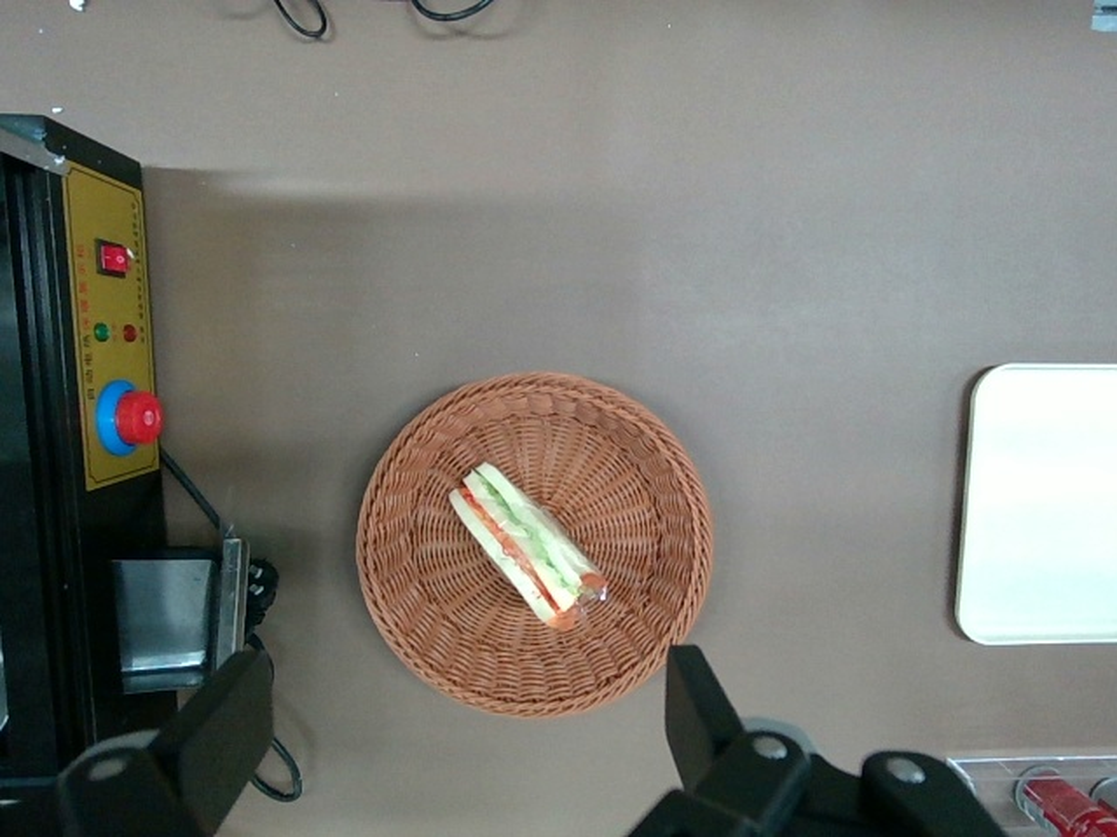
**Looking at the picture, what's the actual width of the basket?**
294 mm

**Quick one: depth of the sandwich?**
515 mm

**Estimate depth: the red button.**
516 mm

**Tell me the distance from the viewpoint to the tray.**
627 mm

